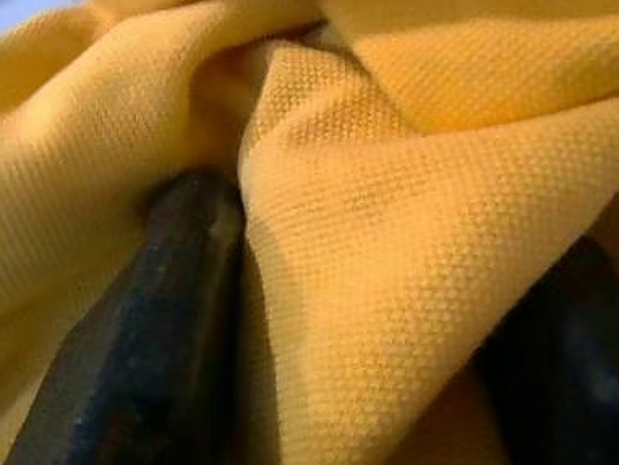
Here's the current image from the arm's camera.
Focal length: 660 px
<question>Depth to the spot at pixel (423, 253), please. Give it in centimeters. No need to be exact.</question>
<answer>Maybe 6 centimeters.</answer>
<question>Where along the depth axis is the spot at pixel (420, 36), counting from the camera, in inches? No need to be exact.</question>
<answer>The spot at pixel (420, 36) sits about 3 inches away.</answer>
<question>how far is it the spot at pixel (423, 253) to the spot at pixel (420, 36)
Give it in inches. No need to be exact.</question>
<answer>Around 1 inch, point to point.</answer>
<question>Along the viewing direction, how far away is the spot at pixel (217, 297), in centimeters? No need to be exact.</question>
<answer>About 7 centimeters from the camera.</answer>
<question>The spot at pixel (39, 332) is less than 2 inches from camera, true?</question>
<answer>Nope.</answer>
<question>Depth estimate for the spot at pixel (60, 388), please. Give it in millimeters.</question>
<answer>Around 62 millimeters.</answer>
